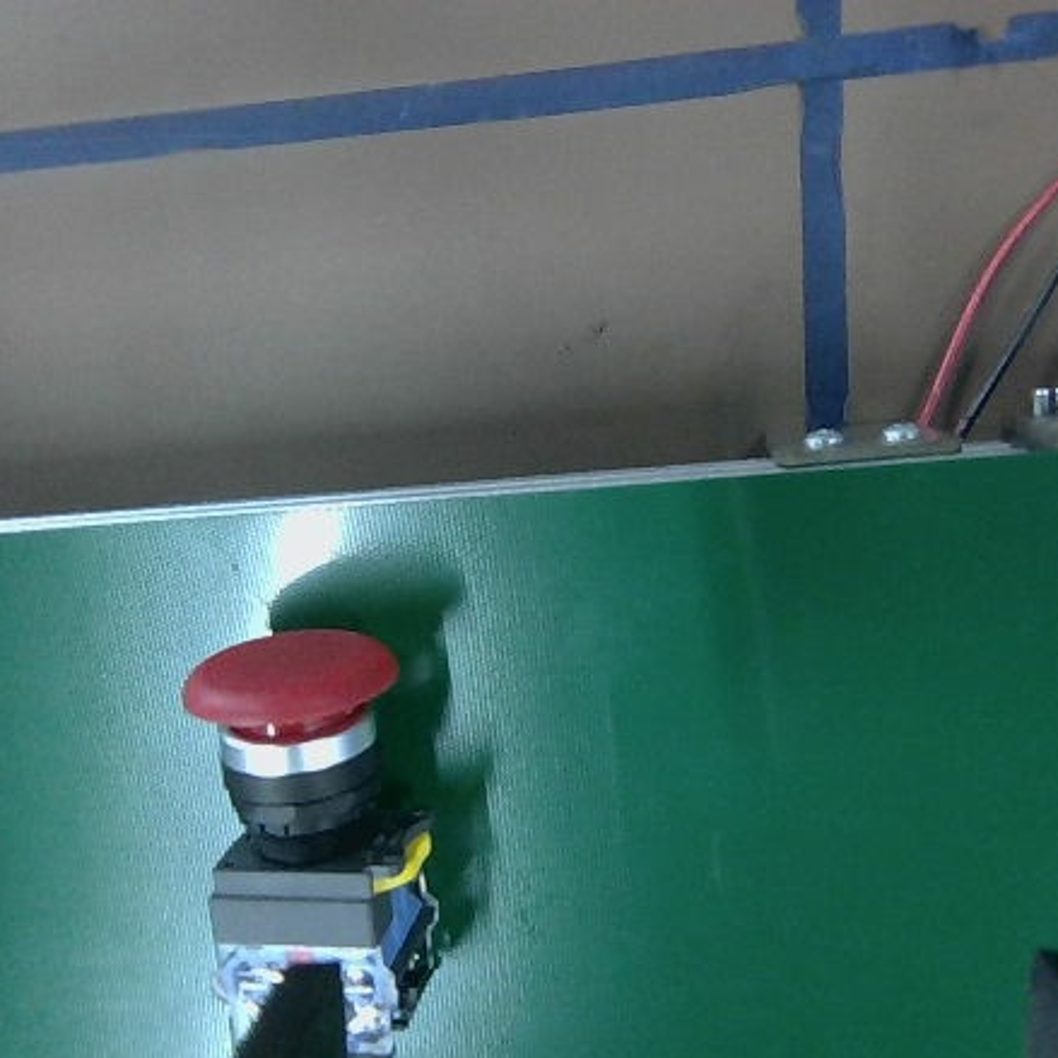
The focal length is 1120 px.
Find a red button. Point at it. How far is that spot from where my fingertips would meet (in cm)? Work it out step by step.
Where the fingertips would meet: pixel (680, 982), depth ≈ 16.0 cm
Red button: pixel (295, 685), depth ≈ 20.7 cm
Forward = object depth − fingertip depth = 20.7 − 16.0 = 4.7 cm
Right of the fingertips ≈ -6.8 cm
Down from the fingertips ≈ -3.8 cm
Total distance = √(forward² + right² + down²) = √(4.7² + (-6.8)² + (-3.8)²) = 9.1 cm
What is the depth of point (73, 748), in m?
0.244
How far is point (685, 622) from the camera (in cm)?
21.8
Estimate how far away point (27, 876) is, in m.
0.251
